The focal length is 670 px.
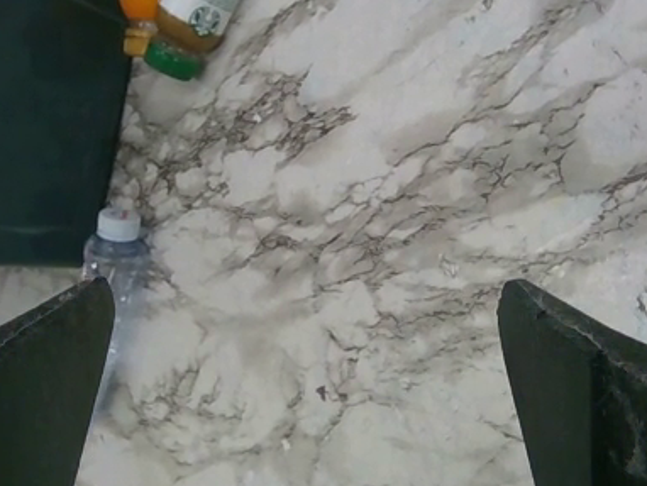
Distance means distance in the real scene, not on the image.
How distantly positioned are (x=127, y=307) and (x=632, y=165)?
0.403 meters

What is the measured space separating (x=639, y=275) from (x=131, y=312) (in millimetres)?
397

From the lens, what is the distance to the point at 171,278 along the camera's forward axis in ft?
1.713

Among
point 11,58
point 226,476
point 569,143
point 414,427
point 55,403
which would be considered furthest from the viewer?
point 11,58

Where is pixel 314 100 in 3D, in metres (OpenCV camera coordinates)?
(-0.006, -0.094, 0.436)

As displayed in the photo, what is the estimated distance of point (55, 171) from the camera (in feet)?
1.808

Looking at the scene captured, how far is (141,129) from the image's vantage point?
1.879 ft

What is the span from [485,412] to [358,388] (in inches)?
3.23

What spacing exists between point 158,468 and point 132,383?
2.84 inches

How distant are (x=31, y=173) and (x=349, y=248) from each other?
29.0cm

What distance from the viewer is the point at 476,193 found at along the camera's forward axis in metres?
0.349

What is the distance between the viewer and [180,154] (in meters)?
0.530

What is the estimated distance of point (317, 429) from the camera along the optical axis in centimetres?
40.8

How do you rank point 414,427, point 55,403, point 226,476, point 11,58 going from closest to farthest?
point 55,403, point 414,427, point 226,476, point 11,58

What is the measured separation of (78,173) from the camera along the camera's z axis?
569mm

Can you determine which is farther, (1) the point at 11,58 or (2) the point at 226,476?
(1) the point at 11,58

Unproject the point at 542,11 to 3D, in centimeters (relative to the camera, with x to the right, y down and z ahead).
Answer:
(11.2, -11.9, 33.3)

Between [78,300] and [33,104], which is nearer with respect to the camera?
[78,300]

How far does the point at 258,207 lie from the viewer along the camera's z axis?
46.3 centimetres

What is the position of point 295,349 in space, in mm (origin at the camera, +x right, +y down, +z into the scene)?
(-18, 67, 426)

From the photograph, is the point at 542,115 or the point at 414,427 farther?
the point at 414,427

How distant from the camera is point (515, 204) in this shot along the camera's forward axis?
334mm

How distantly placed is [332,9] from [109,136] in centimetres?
25.5
